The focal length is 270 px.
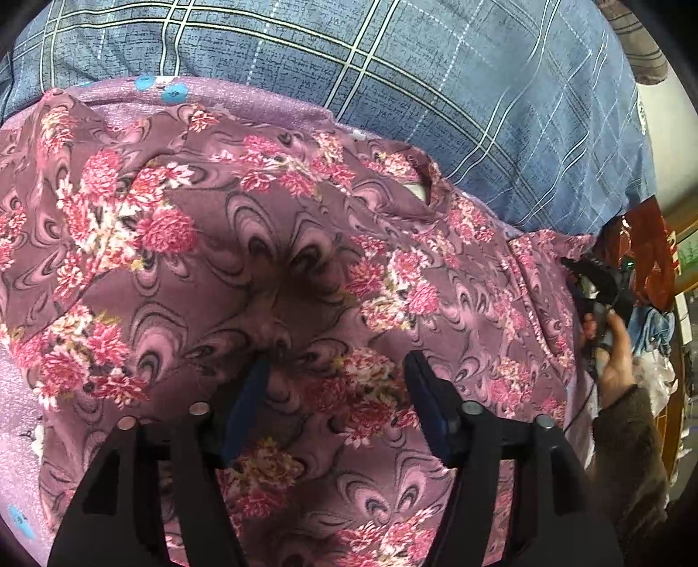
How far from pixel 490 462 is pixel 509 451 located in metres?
0.019

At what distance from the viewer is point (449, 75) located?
6.47 inches

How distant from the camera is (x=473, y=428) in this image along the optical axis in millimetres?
63

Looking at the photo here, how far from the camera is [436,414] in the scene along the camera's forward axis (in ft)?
0.248

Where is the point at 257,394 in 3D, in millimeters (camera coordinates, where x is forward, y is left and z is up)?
(90, 31, -40)

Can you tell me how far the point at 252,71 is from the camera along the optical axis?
14.8 cm

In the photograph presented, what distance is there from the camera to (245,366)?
0.308 feet

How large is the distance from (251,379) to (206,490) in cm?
4.8

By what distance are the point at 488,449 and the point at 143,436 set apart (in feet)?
0.327

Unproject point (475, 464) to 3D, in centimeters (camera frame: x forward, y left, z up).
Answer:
(4.9, -3.4, -4.4)

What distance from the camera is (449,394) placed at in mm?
82

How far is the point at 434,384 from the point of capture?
89 mm

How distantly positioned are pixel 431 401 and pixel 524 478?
0.043 metres

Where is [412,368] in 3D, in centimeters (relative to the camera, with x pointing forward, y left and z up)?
(10.3, -2.9, -3.3)

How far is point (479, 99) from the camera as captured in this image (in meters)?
0.181

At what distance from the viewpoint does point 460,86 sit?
0.566 ft
